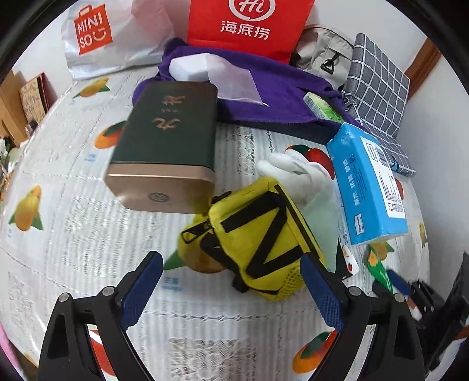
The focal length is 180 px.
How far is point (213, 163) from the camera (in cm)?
12.0
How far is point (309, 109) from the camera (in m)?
0.262
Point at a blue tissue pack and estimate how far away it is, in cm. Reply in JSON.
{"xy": [373, 207], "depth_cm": 15.0}
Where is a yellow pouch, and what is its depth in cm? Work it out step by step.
Position in the image: (254, 230)
Edges: (230, 269), (296, 206)
Size in the image = sqrt((296 - 230)^2 + (269 - 206)^2) = 91 px
Physical size: about 7.8 cm
Depth = focal length * physical size / size in the image = 180 * 7.8 / 91 = 15.4 cm
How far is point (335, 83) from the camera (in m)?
0.301
